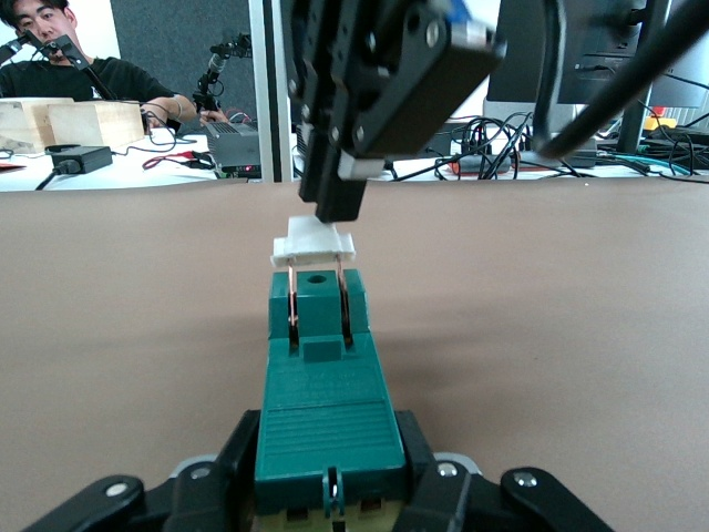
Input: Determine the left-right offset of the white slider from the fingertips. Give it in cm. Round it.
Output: left by 1
